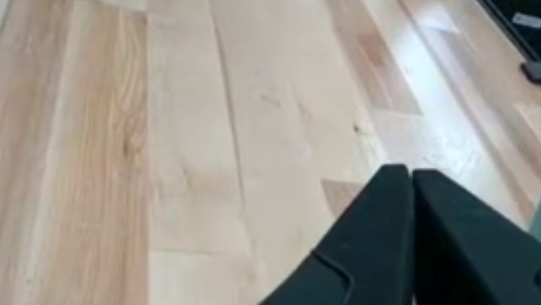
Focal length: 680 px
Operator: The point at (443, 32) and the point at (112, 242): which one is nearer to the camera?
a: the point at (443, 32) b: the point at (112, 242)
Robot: b
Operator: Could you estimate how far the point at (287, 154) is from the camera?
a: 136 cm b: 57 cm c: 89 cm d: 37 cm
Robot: d
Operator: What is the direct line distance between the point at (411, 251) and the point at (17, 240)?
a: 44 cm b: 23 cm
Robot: b
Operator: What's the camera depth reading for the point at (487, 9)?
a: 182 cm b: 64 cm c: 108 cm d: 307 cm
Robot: b
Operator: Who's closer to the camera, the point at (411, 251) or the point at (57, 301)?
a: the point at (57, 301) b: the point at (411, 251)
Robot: b
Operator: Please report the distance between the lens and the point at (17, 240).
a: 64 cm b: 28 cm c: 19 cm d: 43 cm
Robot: b
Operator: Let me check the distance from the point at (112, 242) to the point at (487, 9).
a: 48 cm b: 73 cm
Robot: a
